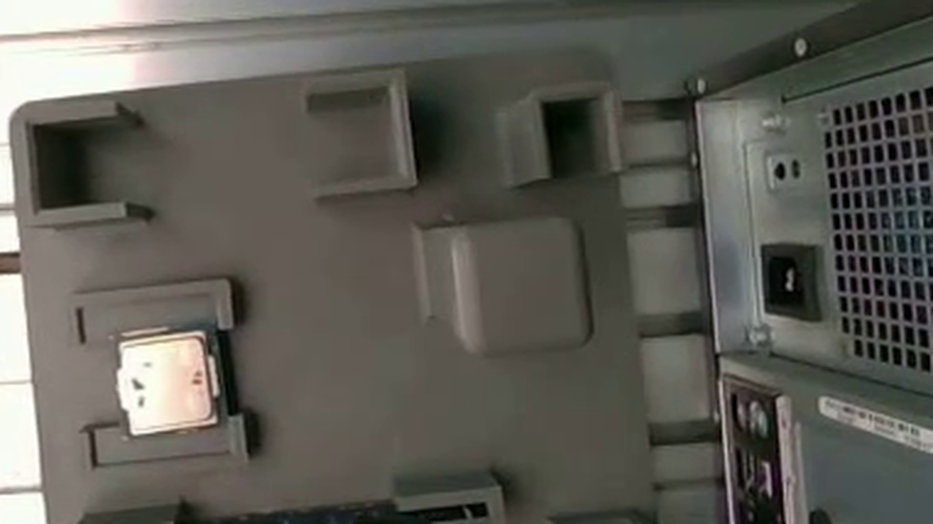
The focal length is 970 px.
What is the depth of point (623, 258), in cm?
35.2
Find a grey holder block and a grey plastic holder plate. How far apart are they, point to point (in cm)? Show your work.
Grey holder block: pixel (562, 128), depth ~ 34.3 cm
Grey plastic holder plate: pixel (419, 319), depth ~ 34.9 cm
Offset in the image plane ~ 8.5 cm
Depth offset = 34.9 - 34.3 = 0.6 cm
Straight-line distance = sqrt(offset in the image plane**2 + depth offset**2) = sqrt(8.5**2 + 0.6**2) = 8.5 cm
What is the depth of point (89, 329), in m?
0.339
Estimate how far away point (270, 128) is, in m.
0.350
